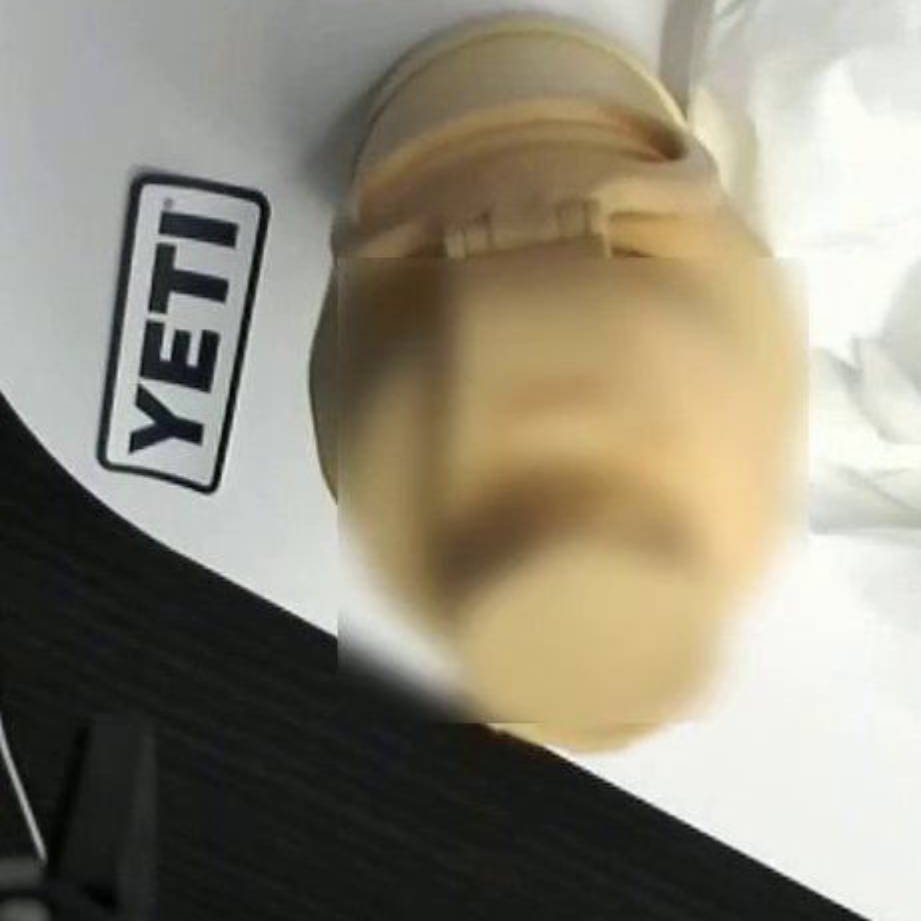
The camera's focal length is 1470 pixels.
**Question:** In a top-to-bottom list of what's in the photo, would the YETI sticker at pixel column 186, row 332 be placed ahead of the cap at pixel column 590, row 642?
**Answer:** Yes

**Question:** In a top-to-bottom list of what's in the photo, would the cap at pixel column 590, row 642 be placed ahead of the YETI sticker at pixel column 186, row 332?
**Answer:** No

**Question:** If the YETI sticker at pixel column 186, row 332 is handed over to where the cap at pixel column 590, row 642 sits, which way does it travel in the image, right or left?
**Answer:** Right

**Question:** A curtain drawn across the picture starting from the right side would cover which first, the YETI sticker at pixel column 186, row 332 or the cap at pixel column 590, row 642?
**Answer:** The cap

